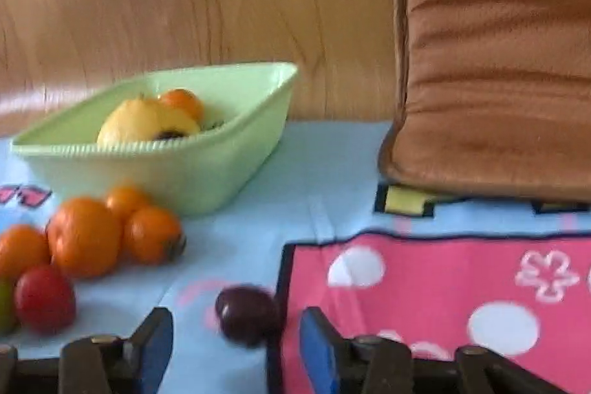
Query: After the wrist spins the camera half a turn around its viewing axis, where would the yellow fruit at (143, 123) be relative to the dark plum: right or left?
Result: Right.
Query: Suppose you list the objects from nearest to farthest relative to the camera. Is the yellow fruit at (143, 123) listed later than the dark plum?
Result: Yes.
Query: Would the yellow fruit at (143, 123) be on the right or left hand side of a person facing the camera head-on?
Result: Right.
Query: To centre the brown cushion at (576, 35) in the photo, should the brown cushion at (576, 35) be slid right or left, as seen from the camera?
Result: Left.
Query: Would the dark plum lead if the dark plum and the yellow fruit at (143, 123) got reeled in toward the camera together?
Result: Yes.
